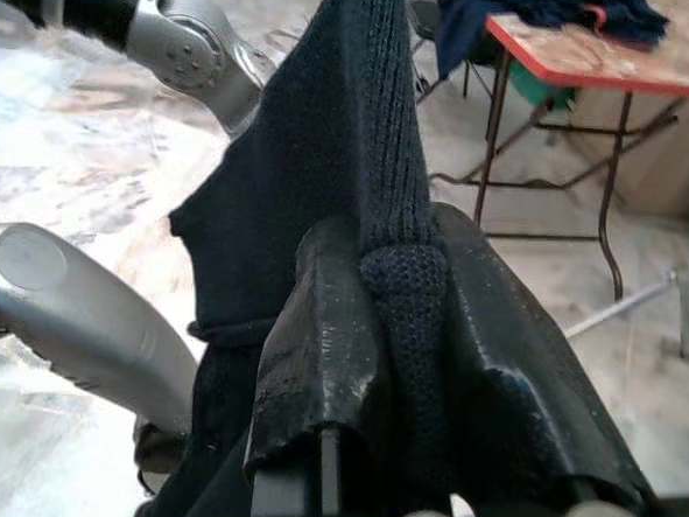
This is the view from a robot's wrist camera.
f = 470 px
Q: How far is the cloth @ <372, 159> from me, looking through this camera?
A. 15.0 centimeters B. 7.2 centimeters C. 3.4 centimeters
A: B.
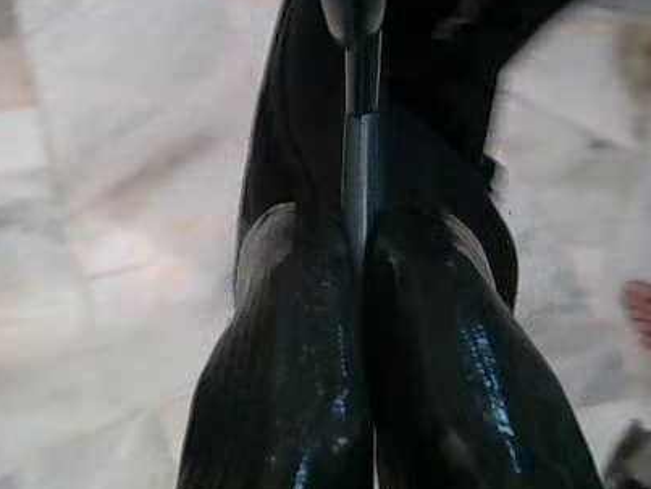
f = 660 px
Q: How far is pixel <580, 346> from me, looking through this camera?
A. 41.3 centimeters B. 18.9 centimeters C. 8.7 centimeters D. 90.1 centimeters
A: D.
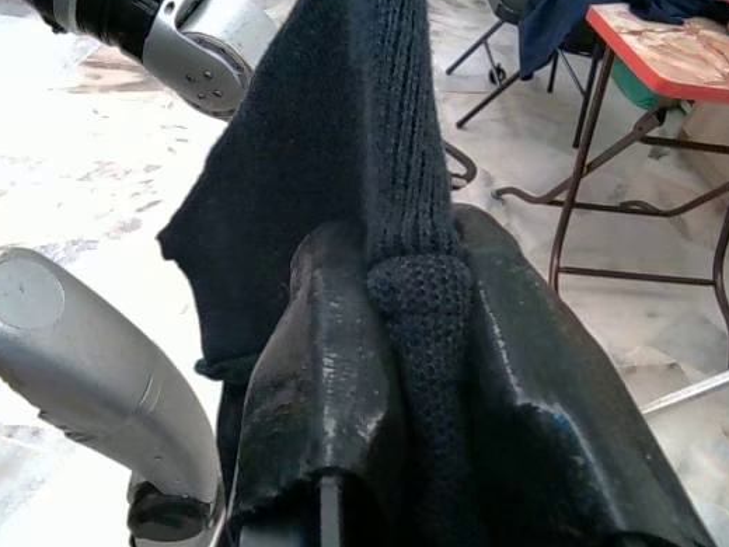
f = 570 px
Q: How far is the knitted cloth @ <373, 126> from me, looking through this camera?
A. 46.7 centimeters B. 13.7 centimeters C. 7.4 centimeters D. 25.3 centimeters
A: C.
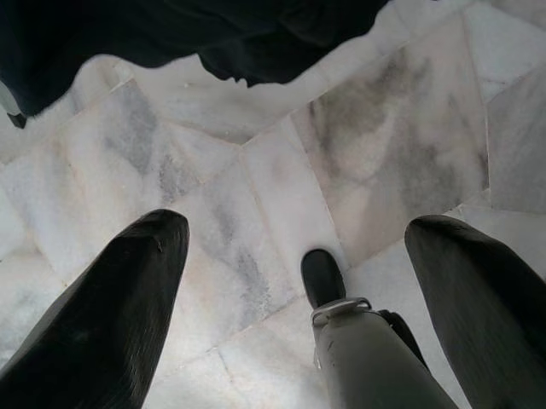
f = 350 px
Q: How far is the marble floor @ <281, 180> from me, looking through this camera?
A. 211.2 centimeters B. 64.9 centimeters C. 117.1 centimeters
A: B.
